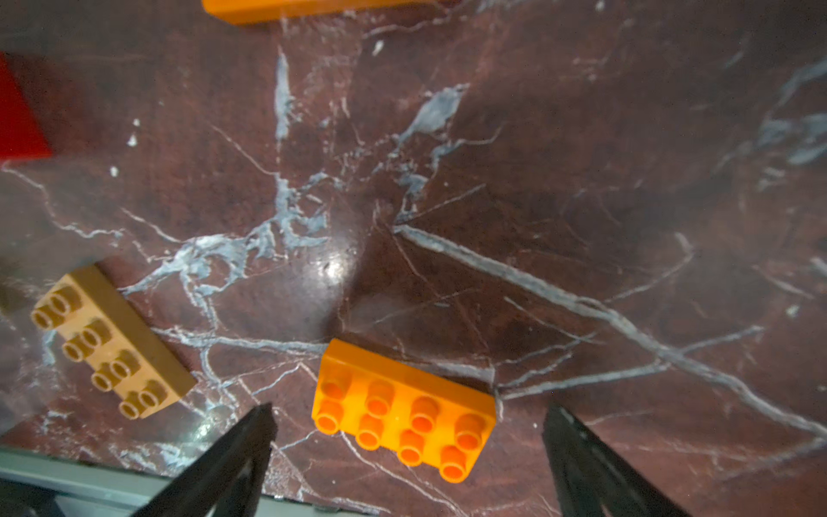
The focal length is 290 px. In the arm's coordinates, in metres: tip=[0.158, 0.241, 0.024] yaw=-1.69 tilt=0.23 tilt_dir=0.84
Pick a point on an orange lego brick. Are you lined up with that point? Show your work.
Orange lego brick: pixel (402, 411)
Going straight down, the gripper lands at: (412, 401)
Error right in the image ~ -0.003 m
Error up in the image ~ -0.005 m
Image right, in the arm's axes = (cos(yaw), sin(yaw)) = (cos(-1.69), sin(-1.69)) = (-0.119, -0.993)
Image up, in the arm's axes = (-sin(yaw), cos(yaw)) = (0.993, -0.119)
Move = error right * image right + error up * image up = -0.003 * (-0.119, -0.993) + (-0.005) * (0.993, -0.119) = (-0.005, 0.004) m
Goal = tip + move = (0.158, 0.241) + (-0.005, 0.004) = (0.153, 0.245) m
Length of the move = sqrt((-0.005)**2 + 0.004**2) = 0.006 m
Lined up (within 0.02 m)? 0.006 < 0.02, so yes
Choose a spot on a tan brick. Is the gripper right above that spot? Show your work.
Tan brick: pixel (112, 341)
Going straight down, the gripper lands at: (412, 401)
Error right in the image ~ -0.127 m
Error up in the image ~ 0.007 m
Image right, in the arm's axes = (cos(yaw), sin(yaw)) = (cos(-1.69), sin(-1.69)) = (-0.119, -0.993)
Image up, in the arm's axes = (-sin(yaw), cos(yaw)) = (0.993, -0.119)
Move = error right * image right + error up * image up = -0.127 * (-0.119, -0.993) + 0.007 * (0.993, -0.119) = (0.022, 0.125) m
Goal = tip + move = (0.158, 0.241) + (0.022, 0.125) = (0.180, 0.366) m
Length of the move = sqrt(0.022**2 + 0.125**2) = 0.127 m
Lined up (within 0.02 m)? 0.127 >= 0.02, so no
